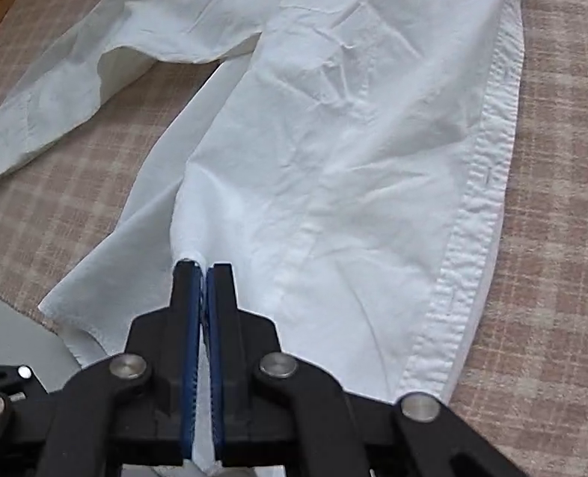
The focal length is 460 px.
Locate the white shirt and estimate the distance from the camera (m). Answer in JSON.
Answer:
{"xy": [352, 75], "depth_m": 0.307}

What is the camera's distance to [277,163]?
1.011ft

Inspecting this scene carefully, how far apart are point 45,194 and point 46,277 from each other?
0.300 ft

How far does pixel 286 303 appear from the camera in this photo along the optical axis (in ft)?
0.902

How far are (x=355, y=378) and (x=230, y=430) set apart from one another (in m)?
0.189

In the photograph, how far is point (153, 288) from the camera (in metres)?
0.320

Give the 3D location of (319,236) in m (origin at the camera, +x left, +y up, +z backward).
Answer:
(-0.016, 0.001, -0.288)

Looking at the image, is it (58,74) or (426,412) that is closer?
(426,412)

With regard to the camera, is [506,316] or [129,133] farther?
[129,133]

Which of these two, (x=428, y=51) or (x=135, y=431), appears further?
(x=428, y=51)

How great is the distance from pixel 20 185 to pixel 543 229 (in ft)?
1.562

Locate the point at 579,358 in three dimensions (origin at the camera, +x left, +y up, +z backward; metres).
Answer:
(-0.169, -0.076, -0.227)

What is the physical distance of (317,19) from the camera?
0.318 m

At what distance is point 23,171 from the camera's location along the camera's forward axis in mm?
432

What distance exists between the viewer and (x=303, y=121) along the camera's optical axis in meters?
0.310

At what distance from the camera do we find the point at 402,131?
0.956ft

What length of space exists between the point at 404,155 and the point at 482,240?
7.5 centimetres

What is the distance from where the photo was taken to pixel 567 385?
0.225 m
